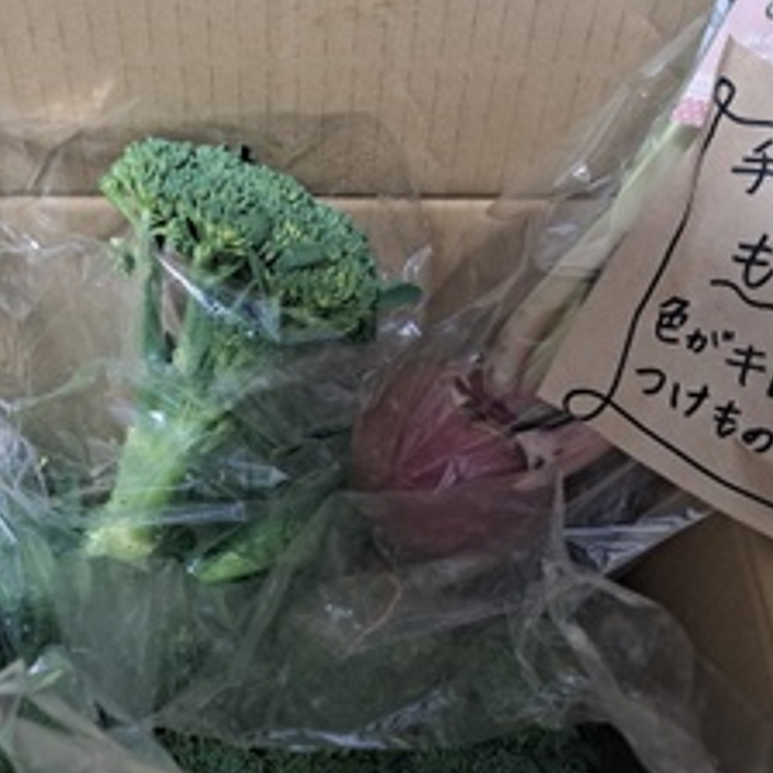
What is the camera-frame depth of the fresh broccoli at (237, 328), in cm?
38.0
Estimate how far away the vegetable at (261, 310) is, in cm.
38.0
